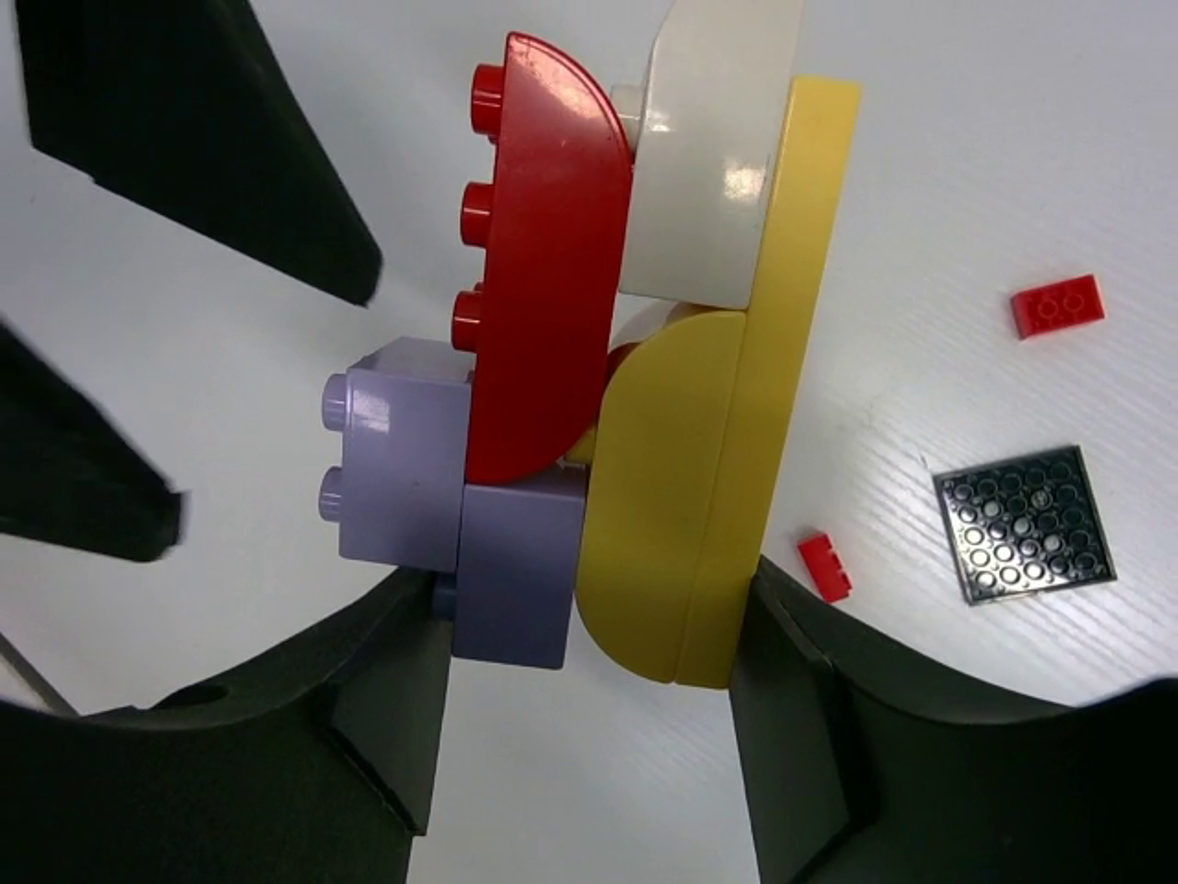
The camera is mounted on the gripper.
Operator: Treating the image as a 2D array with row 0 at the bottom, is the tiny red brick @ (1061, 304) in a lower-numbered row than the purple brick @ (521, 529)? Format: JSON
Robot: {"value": "no"}
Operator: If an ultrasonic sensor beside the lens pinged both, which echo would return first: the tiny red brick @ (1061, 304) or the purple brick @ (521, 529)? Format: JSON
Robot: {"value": "the purple brick"}
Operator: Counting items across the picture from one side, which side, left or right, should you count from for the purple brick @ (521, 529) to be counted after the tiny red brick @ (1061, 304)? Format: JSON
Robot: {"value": "right"}
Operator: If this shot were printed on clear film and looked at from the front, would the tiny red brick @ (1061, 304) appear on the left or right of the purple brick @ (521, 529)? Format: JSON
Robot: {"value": "right"}
